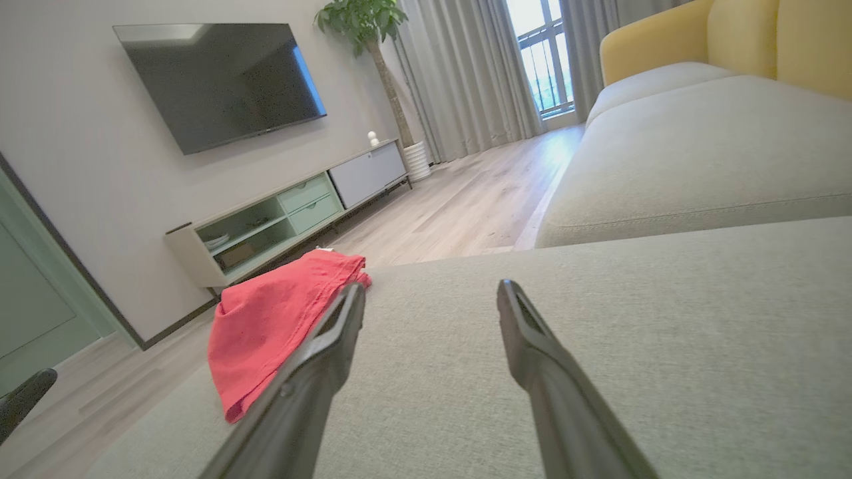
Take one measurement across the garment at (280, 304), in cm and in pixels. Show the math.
True size ≈ 21.9 cm
Endpoints: (211, 375), (333, 250)
Size in pixels = √((333 - 211)² + (375 - 250)²) = 175 px
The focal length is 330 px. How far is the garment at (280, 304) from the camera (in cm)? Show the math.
Depth = focal length · true size / size in pixels = 330 · 21.9 / 175 = 41.3 cm
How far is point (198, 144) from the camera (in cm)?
194.5
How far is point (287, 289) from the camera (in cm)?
40.9
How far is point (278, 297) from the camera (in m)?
0.403
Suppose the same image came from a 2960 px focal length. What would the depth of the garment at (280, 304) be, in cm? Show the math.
Depth = focal length · true size / size in pixels = 2960 · 21.9 / 175 = 370.4 cm
